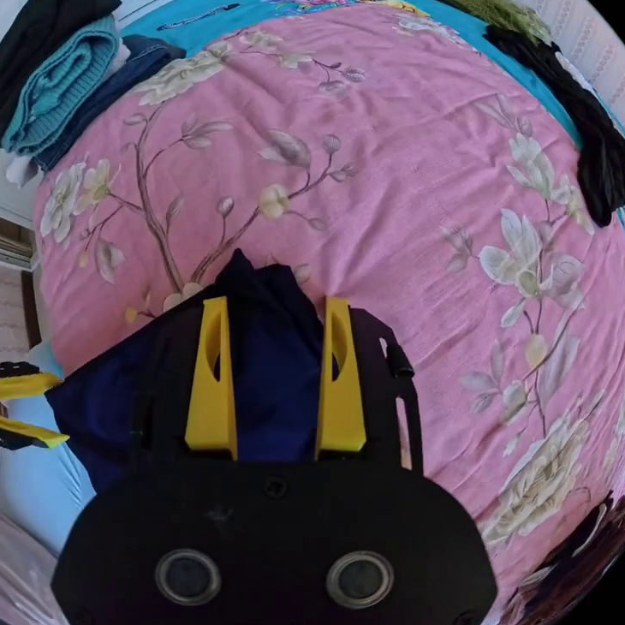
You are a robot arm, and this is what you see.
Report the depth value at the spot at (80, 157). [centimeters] 17.1 centimeters
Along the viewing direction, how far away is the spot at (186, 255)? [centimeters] 16.4 centimeters
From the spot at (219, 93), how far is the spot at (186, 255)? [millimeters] 196 millimeters
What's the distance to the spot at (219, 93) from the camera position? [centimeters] 18.0 centimeters
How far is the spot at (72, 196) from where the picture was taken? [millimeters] 171 millimeters
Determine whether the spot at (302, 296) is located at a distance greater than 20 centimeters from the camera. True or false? false
